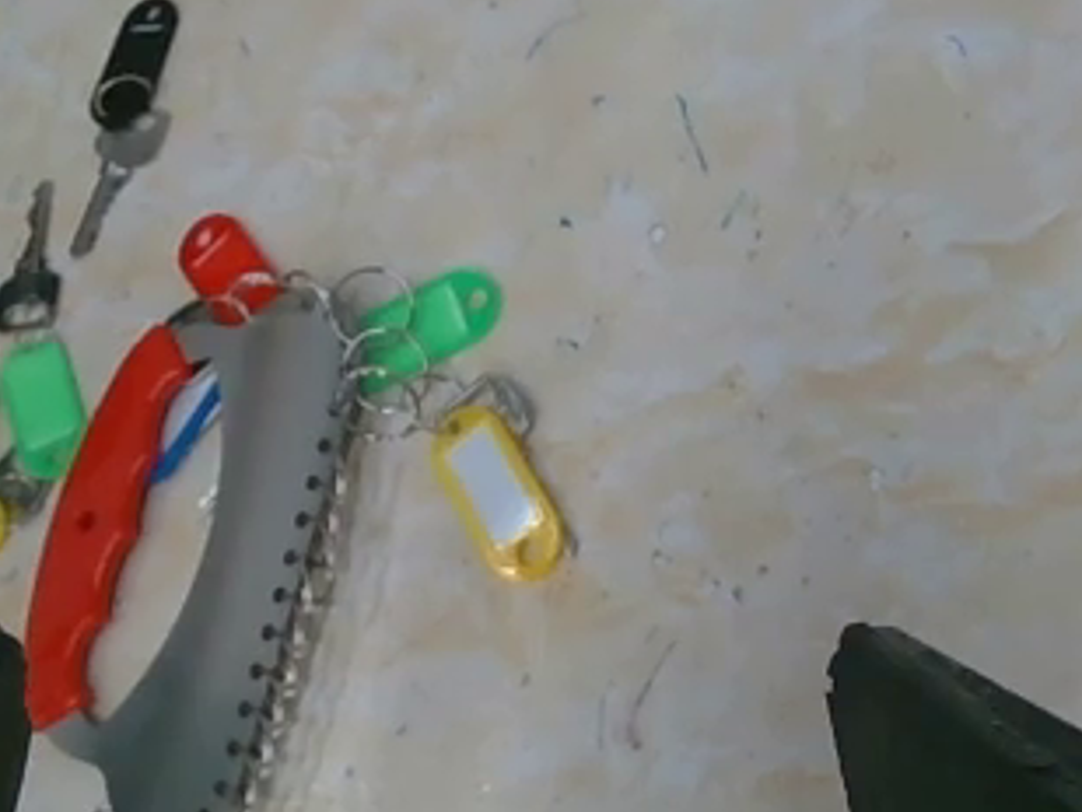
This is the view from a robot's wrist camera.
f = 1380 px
Prompt: If image x increased to the left instead, would the x of the silver key located at (134,148) minus the x of the yellow key located at (498,498) be negative or positive?
A: negative
B: positive
Response: B

Prompt: If the photo were a map with north at the top, would the silver key located at (134,148) be south of the yellow key located at (498,498)?
A: no
B: yes
Response: A

Prompt: Which way could the green key located at (40,386) slide in the image and risk hitting the yellow key located at (498,498), left or right?
A: left
B: right
Response: B

Prompt: If the robot must leave behind whichever item appears nearer the bottom of the photo, which of the green key located at (40,386) or the silver key located at (134,148) does it take?
A: the green key
B: the silver key
Response: B

